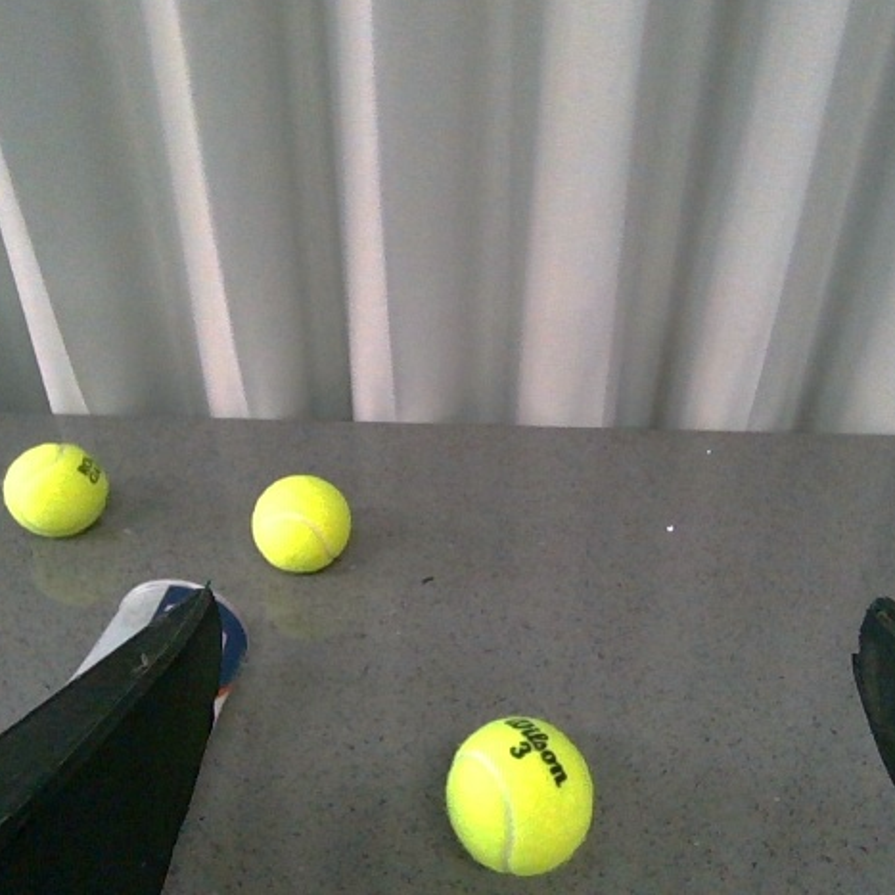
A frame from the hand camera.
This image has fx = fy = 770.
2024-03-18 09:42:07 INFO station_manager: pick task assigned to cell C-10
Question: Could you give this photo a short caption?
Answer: Tennis balls and a can on a countertop

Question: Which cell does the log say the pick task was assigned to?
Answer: The pick task was assigned to cell C-10.

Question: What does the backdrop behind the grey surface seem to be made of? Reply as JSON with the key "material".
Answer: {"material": "fabric"}

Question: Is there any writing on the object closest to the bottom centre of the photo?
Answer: Yes, there is black writing on it.

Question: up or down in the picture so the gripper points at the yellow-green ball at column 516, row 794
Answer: down

